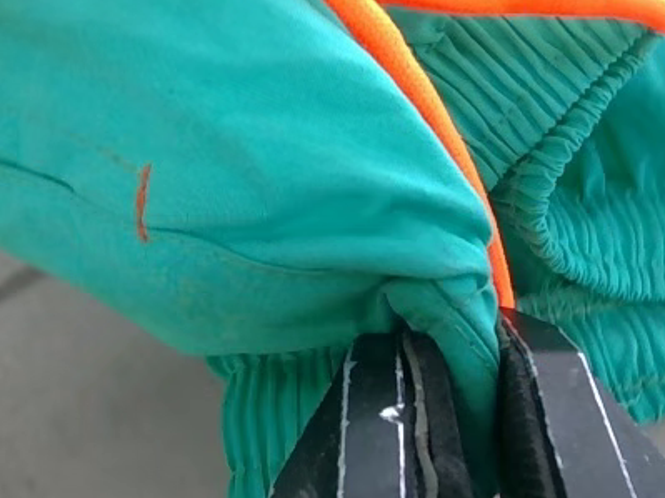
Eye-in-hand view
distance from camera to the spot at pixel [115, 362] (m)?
0.130m
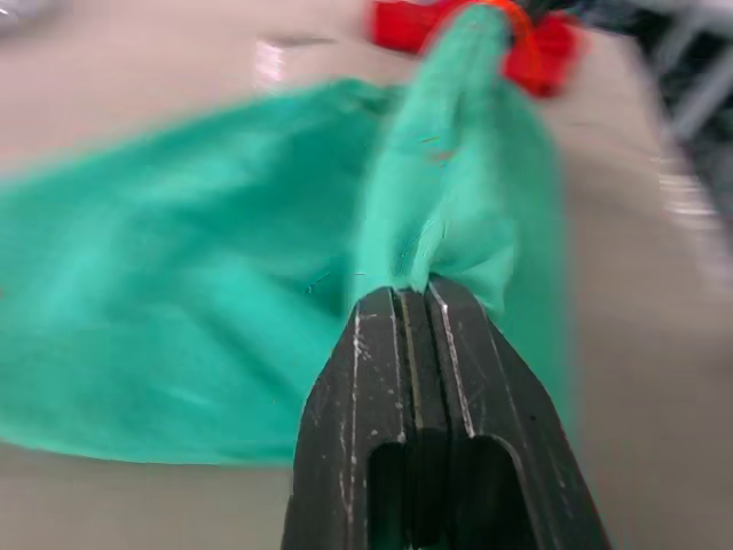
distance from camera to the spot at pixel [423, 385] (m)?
0.062m
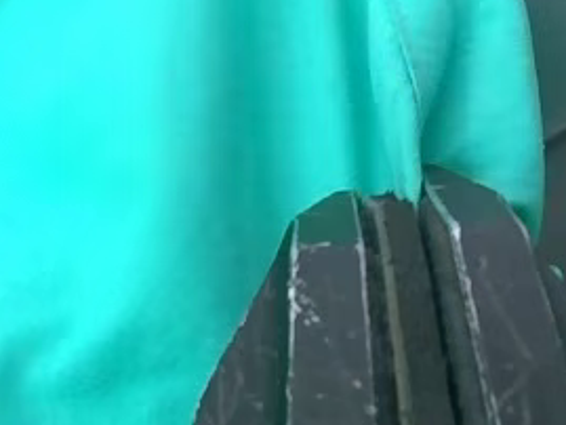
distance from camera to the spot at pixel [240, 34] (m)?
0.113m
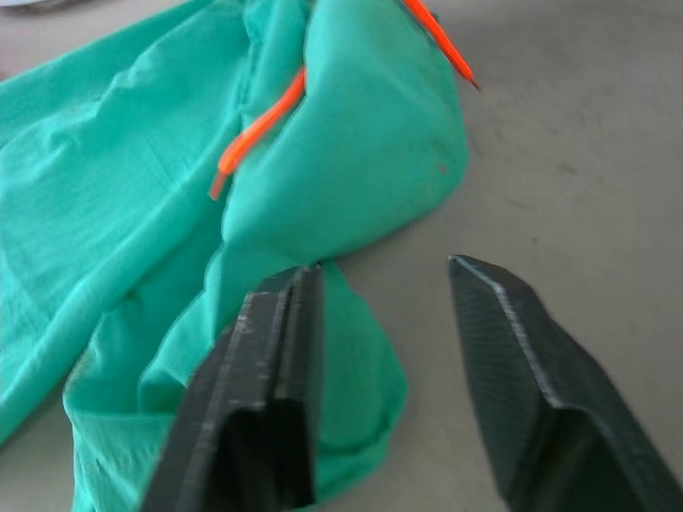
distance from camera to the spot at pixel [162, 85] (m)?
0.217m
